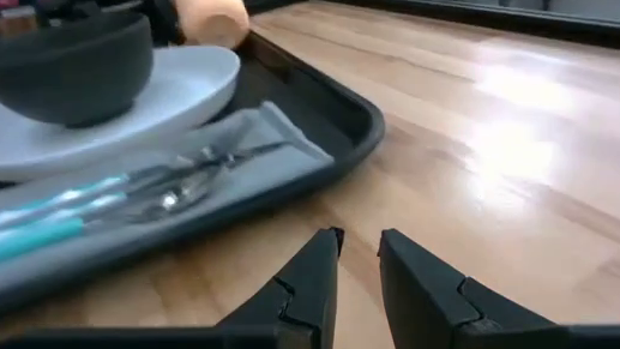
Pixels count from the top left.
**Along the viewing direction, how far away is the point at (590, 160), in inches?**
8.5 inches

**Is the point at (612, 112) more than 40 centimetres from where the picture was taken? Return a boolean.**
false

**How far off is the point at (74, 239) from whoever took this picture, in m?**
0.211 metres

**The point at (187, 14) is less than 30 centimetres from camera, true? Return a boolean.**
false

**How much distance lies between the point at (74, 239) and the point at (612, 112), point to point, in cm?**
34.2 centimetres

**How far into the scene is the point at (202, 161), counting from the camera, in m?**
0.272 metres

